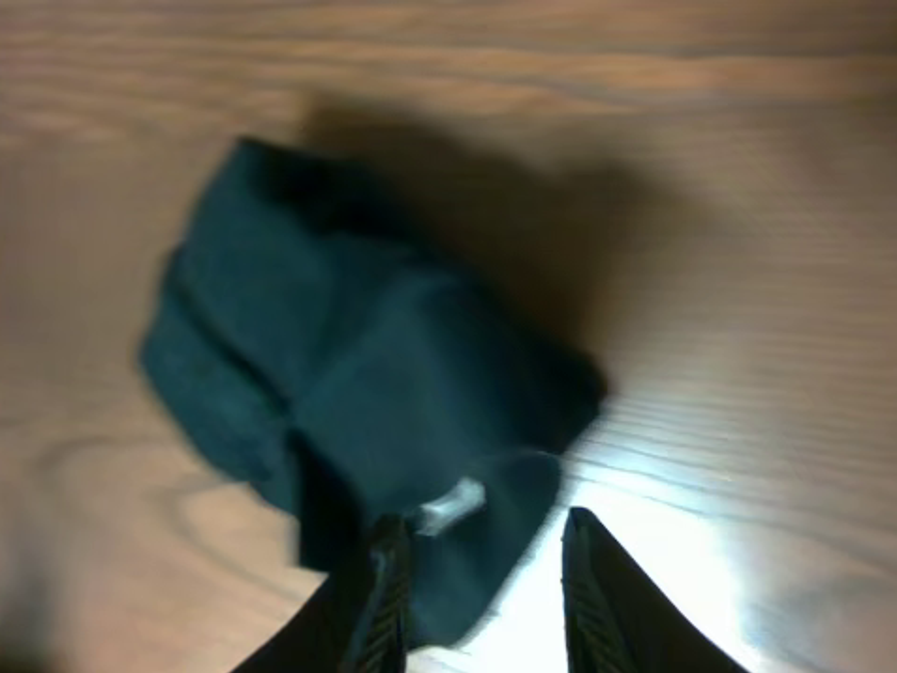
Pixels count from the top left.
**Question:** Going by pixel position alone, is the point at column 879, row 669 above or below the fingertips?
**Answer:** below

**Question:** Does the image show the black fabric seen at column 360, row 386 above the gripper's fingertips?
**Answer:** yes

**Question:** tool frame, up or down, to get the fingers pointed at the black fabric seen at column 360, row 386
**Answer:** down

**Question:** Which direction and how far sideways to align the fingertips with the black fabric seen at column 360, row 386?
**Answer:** 4.4 cm to the left

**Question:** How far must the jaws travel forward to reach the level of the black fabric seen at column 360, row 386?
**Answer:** approx. 11.8 cm

